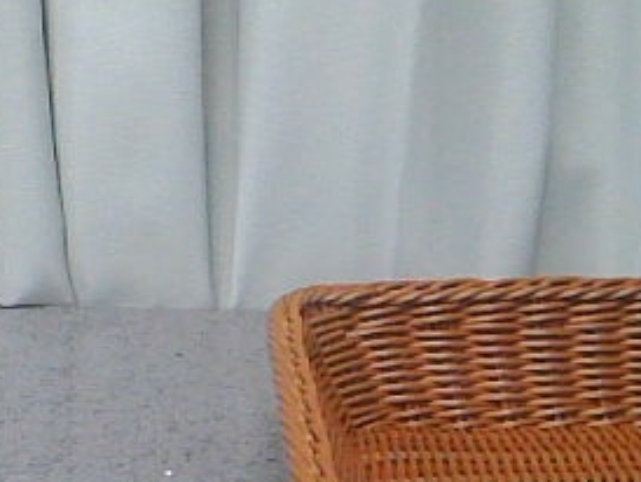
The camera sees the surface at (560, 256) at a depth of 0.69 meters.
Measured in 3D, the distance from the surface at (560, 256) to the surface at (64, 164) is 0.29 meters.
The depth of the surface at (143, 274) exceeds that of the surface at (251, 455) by 0.16 meters.
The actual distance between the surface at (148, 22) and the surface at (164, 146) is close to 0.07 meters.
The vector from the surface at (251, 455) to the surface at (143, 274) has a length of 0.19 meters.
